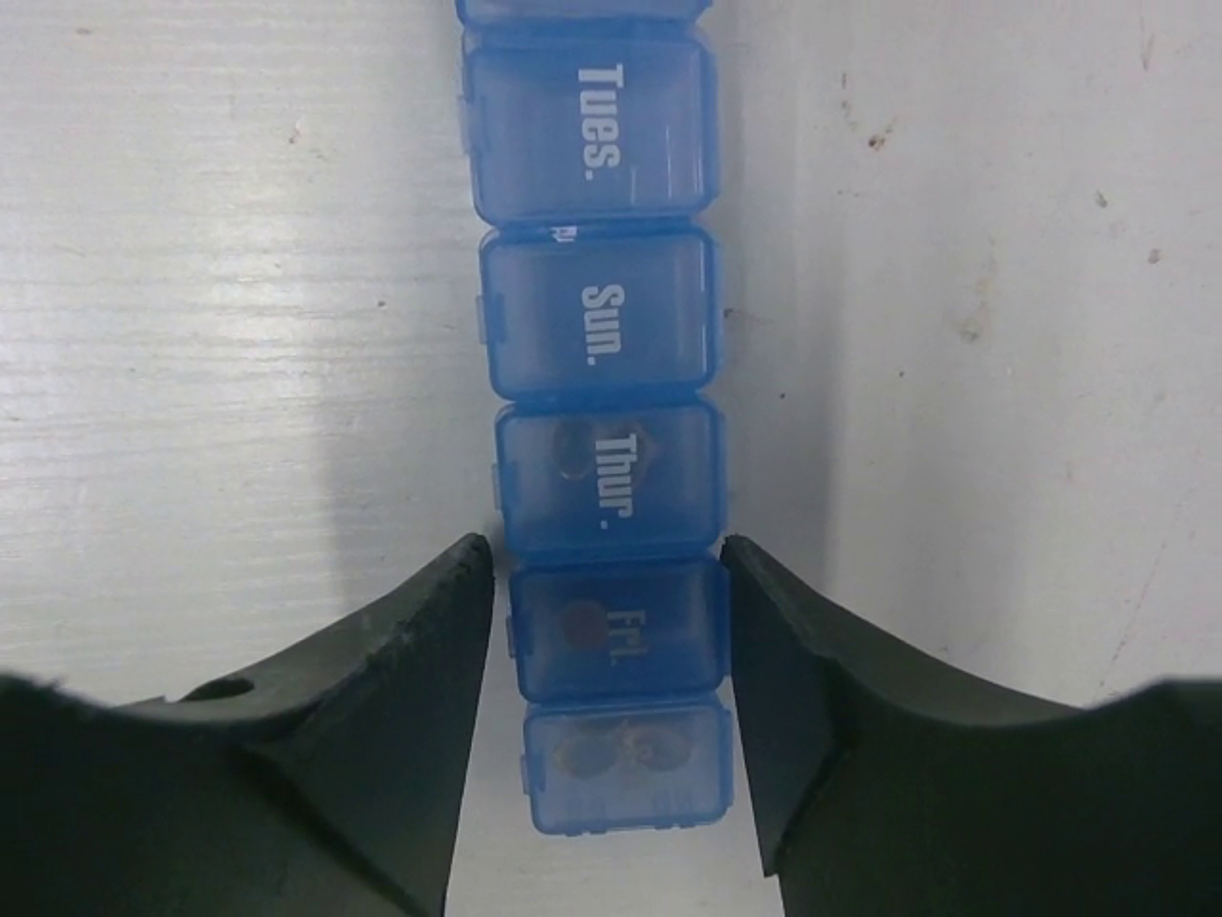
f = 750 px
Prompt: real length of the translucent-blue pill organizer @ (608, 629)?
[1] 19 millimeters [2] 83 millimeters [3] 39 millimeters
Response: [3]

